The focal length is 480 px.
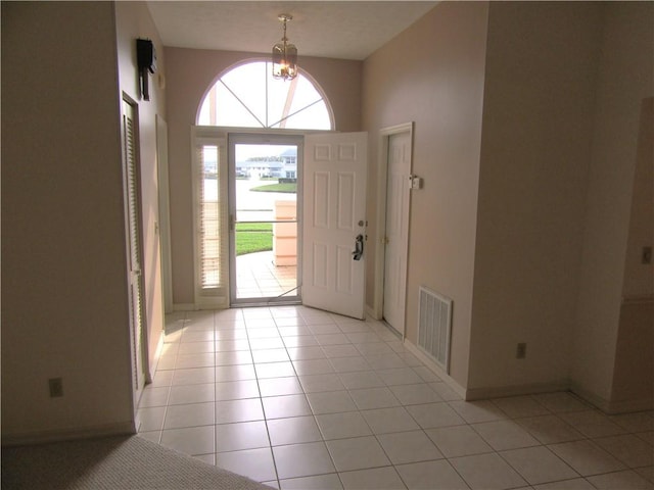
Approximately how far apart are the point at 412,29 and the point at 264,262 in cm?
422

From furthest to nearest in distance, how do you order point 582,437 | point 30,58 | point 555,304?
point 555,304, point 582,437, point 30,58

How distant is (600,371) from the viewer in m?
3.21

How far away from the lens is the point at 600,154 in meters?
3.17

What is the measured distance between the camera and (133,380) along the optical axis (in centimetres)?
279

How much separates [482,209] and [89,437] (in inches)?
107

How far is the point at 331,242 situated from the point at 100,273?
287cm

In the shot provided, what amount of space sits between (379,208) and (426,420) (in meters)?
2.40

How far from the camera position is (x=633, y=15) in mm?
2908

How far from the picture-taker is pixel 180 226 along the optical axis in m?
5.15

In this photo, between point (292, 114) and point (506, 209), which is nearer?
point (506, 209)

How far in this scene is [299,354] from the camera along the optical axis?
404cm

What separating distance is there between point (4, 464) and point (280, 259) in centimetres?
434

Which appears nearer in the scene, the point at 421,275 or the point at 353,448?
the point at 353,448

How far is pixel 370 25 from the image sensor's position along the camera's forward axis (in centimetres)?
410

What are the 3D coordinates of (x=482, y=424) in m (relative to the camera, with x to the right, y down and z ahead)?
(0.96, 1.11, 2.98)

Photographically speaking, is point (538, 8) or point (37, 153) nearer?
point (37, 153)

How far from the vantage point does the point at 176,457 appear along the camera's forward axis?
2.55 meters

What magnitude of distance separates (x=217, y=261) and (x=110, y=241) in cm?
274

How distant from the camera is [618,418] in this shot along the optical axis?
3086mm

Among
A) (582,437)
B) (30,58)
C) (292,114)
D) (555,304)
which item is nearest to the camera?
(30,58)

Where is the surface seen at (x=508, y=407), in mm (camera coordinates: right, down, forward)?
(1208, 1086, 3213)

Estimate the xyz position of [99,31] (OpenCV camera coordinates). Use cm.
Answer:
(-116, -109, 246)
